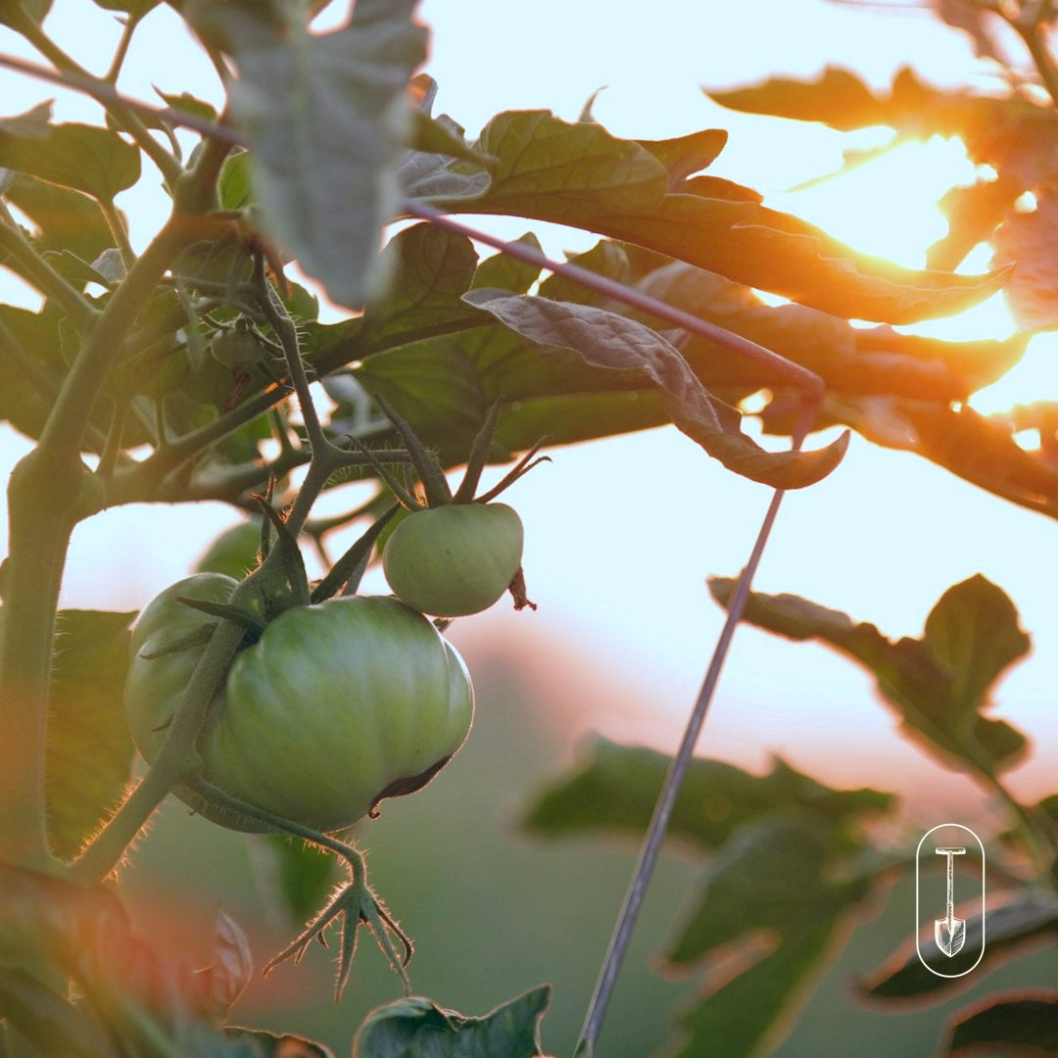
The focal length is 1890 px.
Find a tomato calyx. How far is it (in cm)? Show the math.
Position in the image: (339, 904)
Opposite edges: (199, 778), (408, 993)
Size in the image = sqrt((408 - 199)**2 + (993 - 778)**2) = 300 px
True size ~ 7.3 cm
Depth = focal length * true size / size in the image = 1890 * 7.3 / 300 = 46.0 cm
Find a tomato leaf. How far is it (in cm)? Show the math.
Position in the image: (689, 216)
Opposite edges: (406, 187), (977, 302)
Size in the image = sqrt((977 - 406)**2 + (302 - 187)**2) = 582 px
True size ~ 14.1 cm
Depth = focal length * true size / size in the image = 1890 * 14.1 / 582 = 45.8 cm
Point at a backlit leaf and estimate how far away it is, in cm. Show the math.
Position in the image: (655, 370)
Opposite edges: (474, 291), (817, 478)
Size in the image = sqrt((817 - 474)**2 + (478 - 291)**2) = 391 px
True size ~ 9.2 cm
Depth = focal length * true size / size in the image = 1890 * 9.2 / 391 = 44.5 cm
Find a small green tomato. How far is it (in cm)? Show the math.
Position in the image: (454, 557)
Opposite edges: (386, 579), (523, 534)
Size in the image = sqrt((523 - 386)**2 + (579 - 534)**2) = 144 px
True size ~ 3.6 cm
Depth = focal length * true size / size in the image = 1890 * 3.6 / 144 = 47.2 cm
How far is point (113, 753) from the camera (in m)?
0.546
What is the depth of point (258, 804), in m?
0.462
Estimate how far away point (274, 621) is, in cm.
46.5
